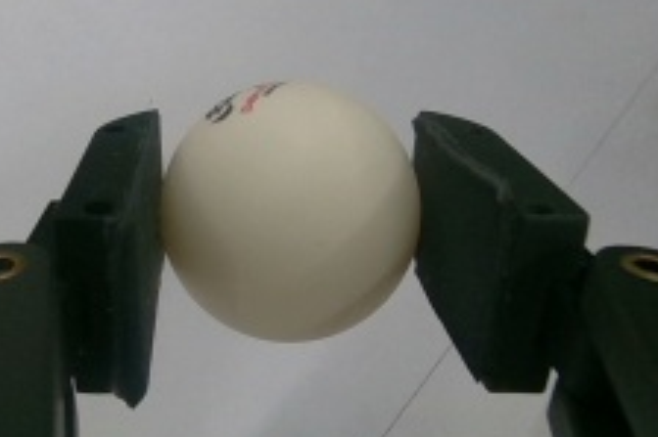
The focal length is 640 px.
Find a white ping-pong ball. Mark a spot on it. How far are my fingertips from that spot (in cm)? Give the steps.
Where the fingertips would meet: at (274, 192), depth ≈ 10.8 cm
White ping-pong ball: at (271, 250), depth ≈ 9.5 cm
Forward = object depth - fingertip depth = 9.5 - 10.8 = -1.3 cm
Right of the fingertips ≈ -0.1 cm
Down from the fingertips ≈ 0.9 cm
Distance = sqrt(forward^2 + right^2 + down^2) = sqrt((-1.3)^2 + (-0.1)^2 + 0.9^2) = 1.6 cm
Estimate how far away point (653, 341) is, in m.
0.065
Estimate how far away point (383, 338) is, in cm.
21.4
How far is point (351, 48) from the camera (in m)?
0.298
